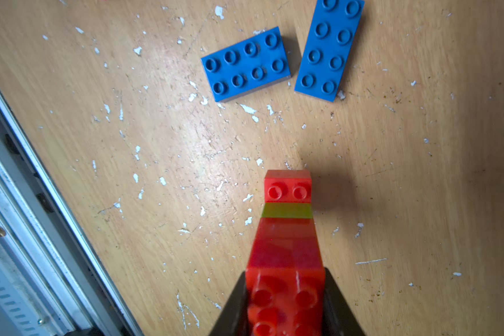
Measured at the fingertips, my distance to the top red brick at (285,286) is 2.5 cm.
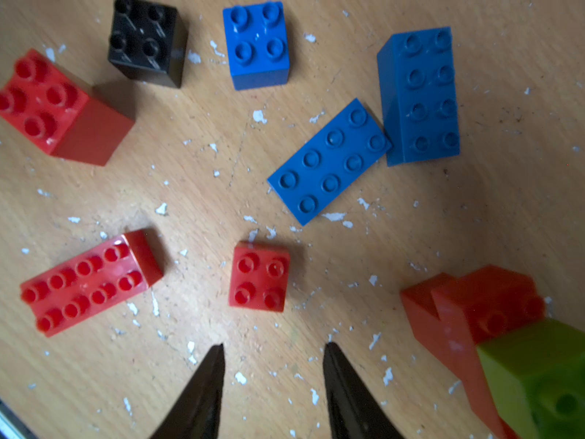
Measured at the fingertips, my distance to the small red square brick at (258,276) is 4.5 cm.
